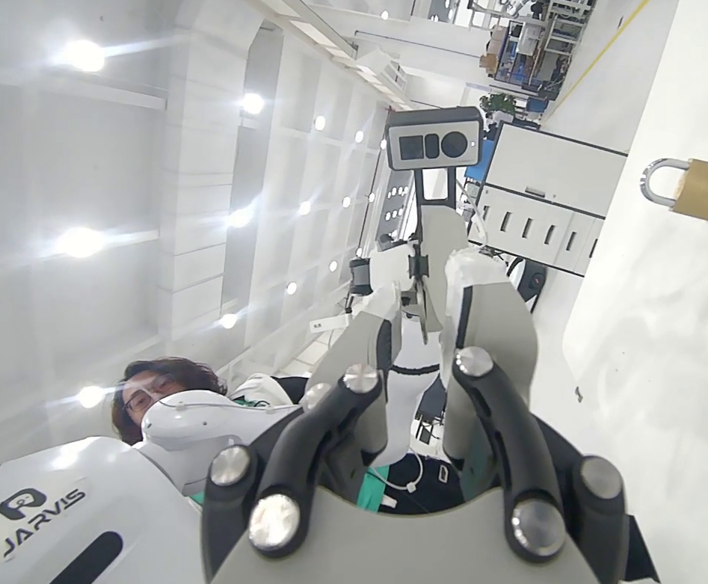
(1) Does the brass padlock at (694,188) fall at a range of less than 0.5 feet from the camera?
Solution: no
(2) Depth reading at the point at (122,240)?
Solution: 11.1 feet
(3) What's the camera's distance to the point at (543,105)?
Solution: 16.1 feet
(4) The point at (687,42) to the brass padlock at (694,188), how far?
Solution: 0.9 feet
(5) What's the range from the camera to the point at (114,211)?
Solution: 10.7 feet
